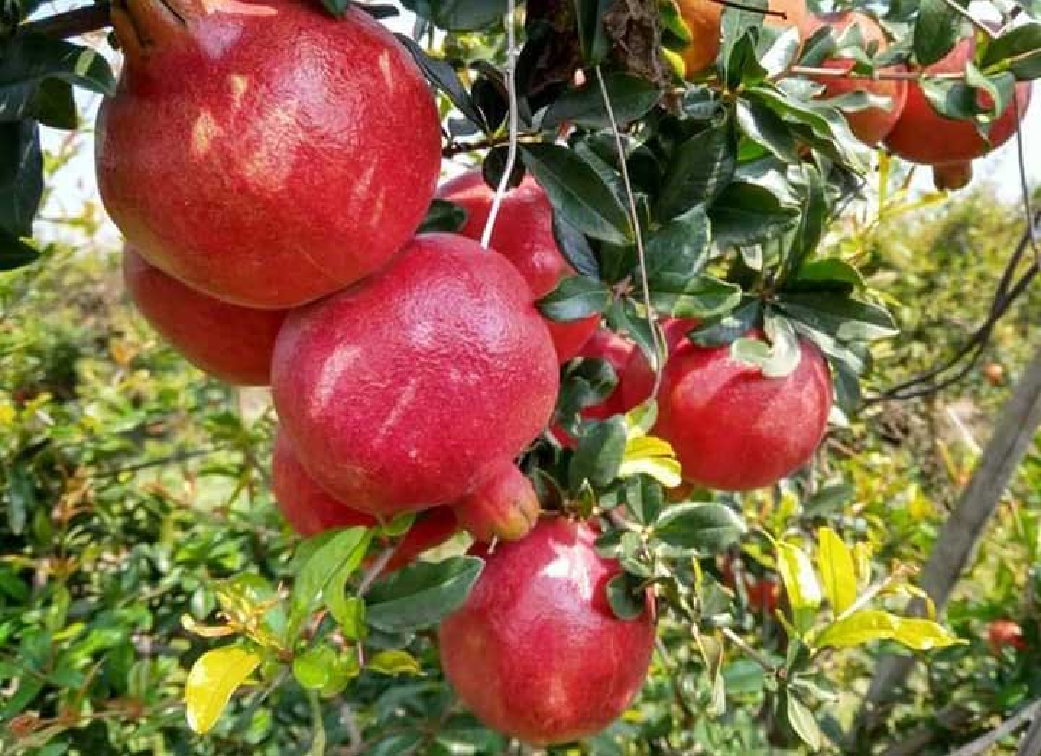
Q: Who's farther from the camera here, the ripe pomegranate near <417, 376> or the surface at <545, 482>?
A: The surface at <545, 482>.
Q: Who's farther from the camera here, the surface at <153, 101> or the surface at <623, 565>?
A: The surface at <623, 565>.
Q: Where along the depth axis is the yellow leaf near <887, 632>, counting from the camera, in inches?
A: About 20.0 inches.
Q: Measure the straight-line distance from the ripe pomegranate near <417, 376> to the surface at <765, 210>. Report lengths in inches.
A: About 6.2 inches.
